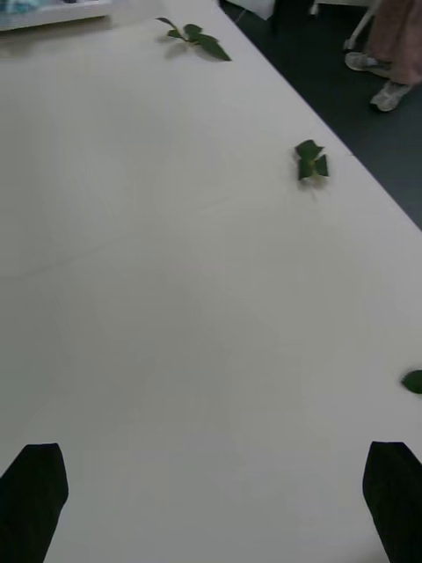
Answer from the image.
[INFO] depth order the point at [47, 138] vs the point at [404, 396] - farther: the point at [47, 138]
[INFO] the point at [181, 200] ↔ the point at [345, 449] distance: 14.6 in
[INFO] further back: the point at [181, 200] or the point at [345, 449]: the point at [181, 200]
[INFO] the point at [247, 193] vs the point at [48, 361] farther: the point at [247, 193]
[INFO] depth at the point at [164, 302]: 16.6 in
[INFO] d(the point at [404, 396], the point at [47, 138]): 23.9 in
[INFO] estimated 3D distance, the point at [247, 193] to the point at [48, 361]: 13.5 in
